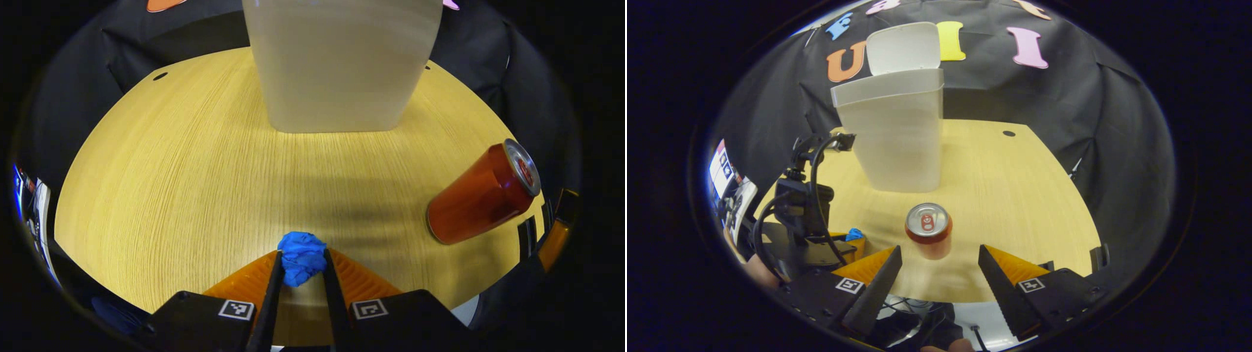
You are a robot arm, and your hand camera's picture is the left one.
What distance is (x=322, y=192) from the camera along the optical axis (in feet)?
0.570

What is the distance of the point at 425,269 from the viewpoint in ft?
0.444

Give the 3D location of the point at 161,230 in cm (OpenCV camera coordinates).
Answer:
(-15.0, 6.1, 13.9)

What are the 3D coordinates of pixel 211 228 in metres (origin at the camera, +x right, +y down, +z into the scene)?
(-0.090, 0.053, 0.147)

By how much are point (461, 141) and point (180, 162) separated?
0.411 metres

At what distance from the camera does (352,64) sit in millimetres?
136

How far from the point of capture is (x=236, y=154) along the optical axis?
0.195m

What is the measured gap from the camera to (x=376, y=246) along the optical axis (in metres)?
0.148

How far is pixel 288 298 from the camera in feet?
0.402

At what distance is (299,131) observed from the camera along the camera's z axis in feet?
0.696

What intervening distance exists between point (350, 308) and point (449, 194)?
0.450ft

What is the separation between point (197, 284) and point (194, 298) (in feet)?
0.270

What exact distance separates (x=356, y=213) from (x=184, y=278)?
0.569ft

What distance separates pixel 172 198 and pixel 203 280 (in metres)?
0.101

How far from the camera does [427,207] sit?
17.1 centimetres

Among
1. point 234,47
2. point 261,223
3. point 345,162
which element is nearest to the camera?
point 261,223

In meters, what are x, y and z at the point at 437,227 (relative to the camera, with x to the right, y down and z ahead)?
(0.119, 0.054, 0.146)

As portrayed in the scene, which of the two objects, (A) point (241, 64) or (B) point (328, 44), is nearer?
(B) point (328, 44)

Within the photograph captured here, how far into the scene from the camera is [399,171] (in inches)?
7.54

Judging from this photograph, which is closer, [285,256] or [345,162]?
[285,256]

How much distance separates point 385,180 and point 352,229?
0.226 ft

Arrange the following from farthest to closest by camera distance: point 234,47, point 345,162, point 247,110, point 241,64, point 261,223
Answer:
point 234,47
point 241,64
point 247,110
point 345,162
point 261,223

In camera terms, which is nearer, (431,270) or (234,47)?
(431,270)
